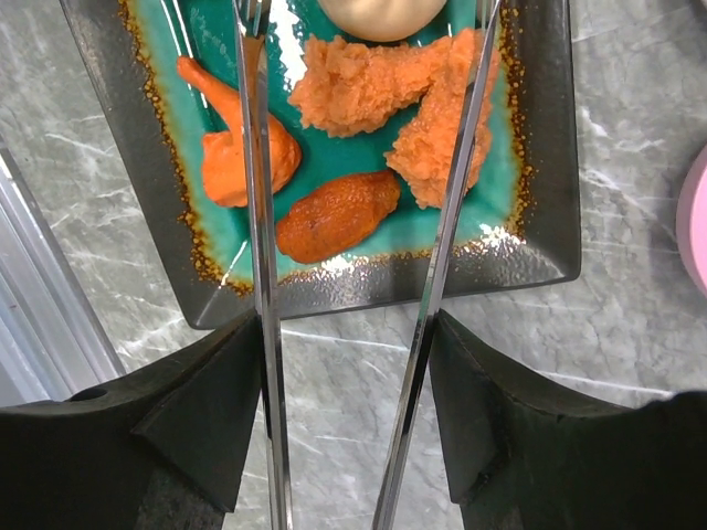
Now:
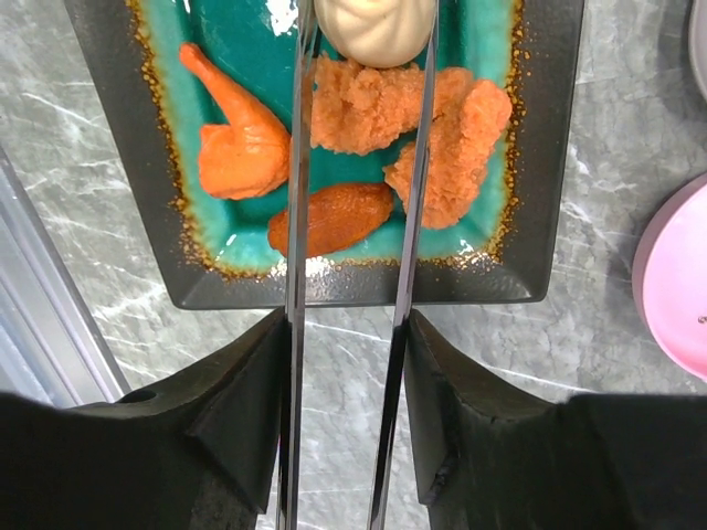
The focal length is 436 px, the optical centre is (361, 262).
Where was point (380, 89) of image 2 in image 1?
[367, 59]
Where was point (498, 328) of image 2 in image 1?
[535, 323]
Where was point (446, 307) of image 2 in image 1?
[474, 304]
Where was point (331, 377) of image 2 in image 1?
[361, 398]
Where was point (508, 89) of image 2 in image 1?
[502, 52]
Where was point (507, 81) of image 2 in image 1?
[500, 43]
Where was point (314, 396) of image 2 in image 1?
[345, 423]
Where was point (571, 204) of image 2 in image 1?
[594, 172]
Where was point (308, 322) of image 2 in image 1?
[330, 338]
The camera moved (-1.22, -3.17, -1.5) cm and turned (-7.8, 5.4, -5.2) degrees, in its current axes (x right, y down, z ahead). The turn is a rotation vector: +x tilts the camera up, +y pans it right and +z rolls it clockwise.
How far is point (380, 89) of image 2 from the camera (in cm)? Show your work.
Match in image 1: (367, 59)
Lens distortion: small
Without the rotation = (367, 59) rotated by (7.8, -5.4, 5.2) degrees = (347, -19)
Parallax in y = -19 − 89 = -108 px
Pixels from centre = -19 − 262 = -281 px
Depth = (focal length × move down − pixels from centre × move ahead) ÷ parallax = (436 × (-3.17) − (-281) × (-1.5)) ÷ (-108) = (-1382.12 − 421.5) ÷ (-108) = -1803.62 ÷ (-108) = 16.7 cm
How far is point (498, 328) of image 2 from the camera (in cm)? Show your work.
Match in image 1: (535, 323)
Lens distortion: small
Without the rotation = (535, 323) rotated by (7.8, -5.4, 5.2) degrees = (484, 275)
Parallax in y = 275 − 328 = -53 px
Pixels from centre = 275 − 262 = 13 px
Depth = (focal length × move down − pixels from centre × move ahead) ÷ parallax = (436 × (-3.17) − 13 × (-1.5)) ÷ (-53) = (-1382.12 − (-19.5)) ÷ (-53) = -1362.62 ÷ (-53) = 25.7 cm
